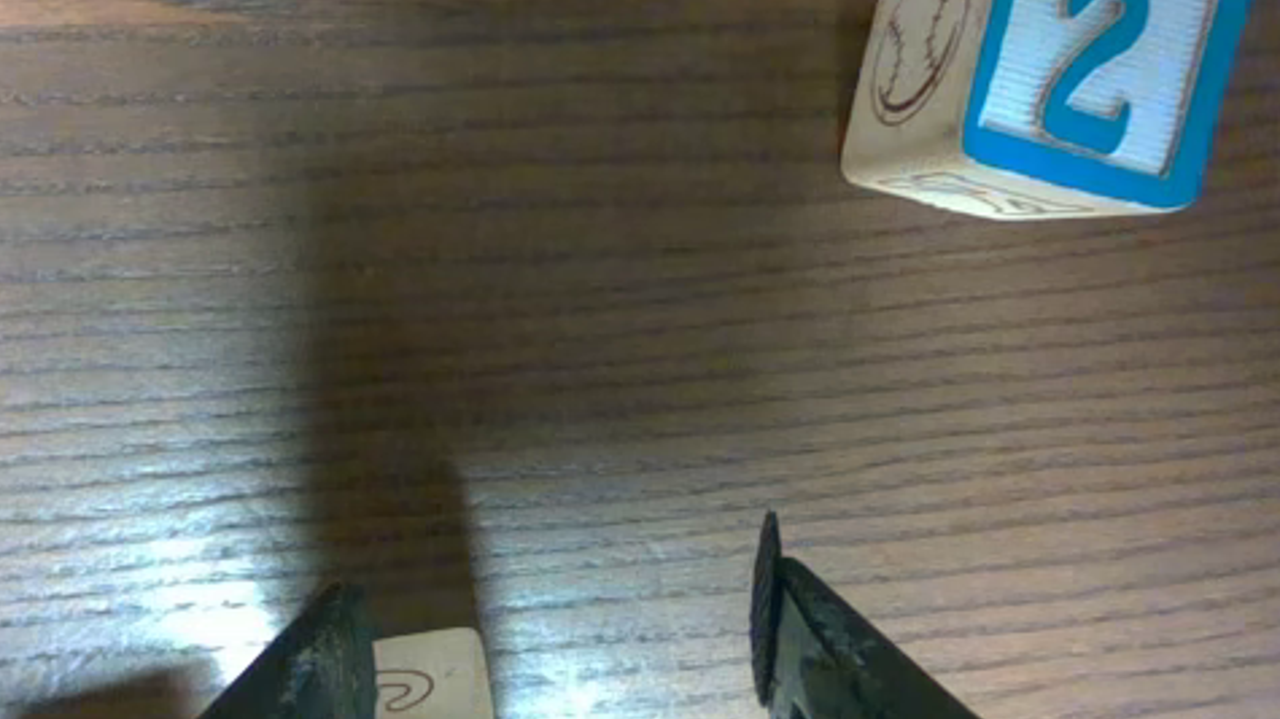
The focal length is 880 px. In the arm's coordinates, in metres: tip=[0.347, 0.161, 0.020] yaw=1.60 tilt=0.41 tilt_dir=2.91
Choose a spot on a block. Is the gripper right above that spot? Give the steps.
Block: at (1060, 17)
Where the gripper would land: (523, 573)
Offset right in the image ≈ 0.055 m
Offset up in the image ≈ 0.069 m
Image right, in the arm's axes = (cos(yaw), sin(yaw)) = (cos(1.60), sin(1.60)) = (-0.029, 1.000)
Image up, in the arm's axes = (-sin(yaw), cos(yaw)) = (-1.000, -0.029)
Move = offset right * image right + offset up * image up = 0.055 * (-0.029, 1.000) + 0.069 * (-1.000, -0.029) = (-0.071, 0.053) m
Goal = tip + move = (0.347, 0.161) + (-0.071, 0.053) = (0.276, 0.214) m
Length of the move = sqrt((-0.071)^2 + 0.053^2) = 0.089 m
Lined up (within 0.02 m)? 0.089 >= 0.02, so no
